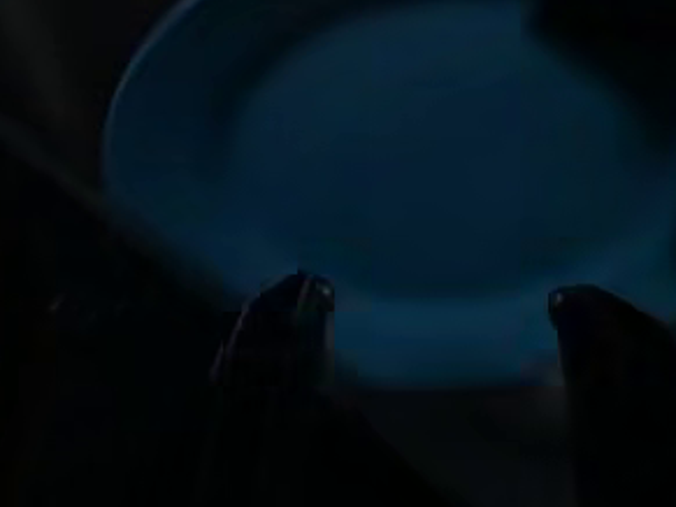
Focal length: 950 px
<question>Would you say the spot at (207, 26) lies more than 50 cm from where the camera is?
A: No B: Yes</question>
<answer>A</answer>
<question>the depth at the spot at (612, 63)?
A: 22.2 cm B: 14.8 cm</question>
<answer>A</answer>
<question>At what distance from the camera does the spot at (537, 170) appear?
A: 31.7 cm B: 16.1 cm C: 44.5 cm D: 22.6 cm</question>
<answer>D</answer>
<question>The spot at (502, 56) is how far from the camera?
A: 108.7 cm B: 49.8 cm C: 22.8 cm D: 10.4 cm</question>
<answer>C</answer>
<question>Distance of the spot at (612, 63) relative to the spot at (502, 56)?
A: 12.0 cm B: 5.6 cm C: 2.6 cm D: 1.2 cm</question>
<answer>C</answer>
